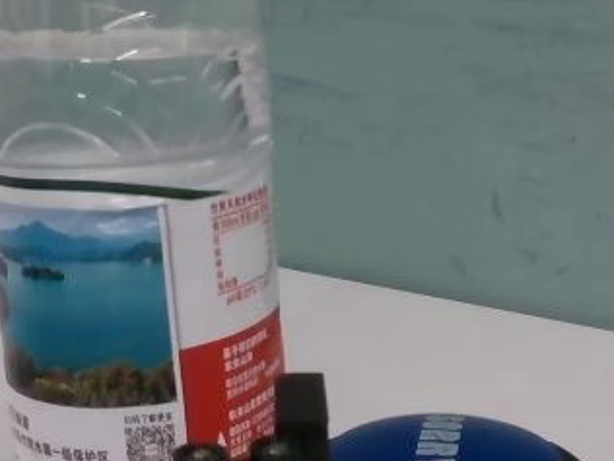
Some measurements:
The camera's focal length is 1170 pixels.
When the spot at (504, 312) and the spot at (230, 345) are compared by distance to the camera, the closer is the spot at (230, 345).
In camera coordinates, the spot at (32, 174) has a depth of twenty-three centimetres.
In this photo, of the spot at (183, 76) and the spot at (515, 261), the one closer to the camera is the spot at (183, 76).
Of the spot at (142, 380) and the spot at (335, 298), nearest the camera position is the spot at (142, 380).
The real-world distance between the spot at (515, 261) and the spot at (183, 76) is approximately thirty-two centimetres.
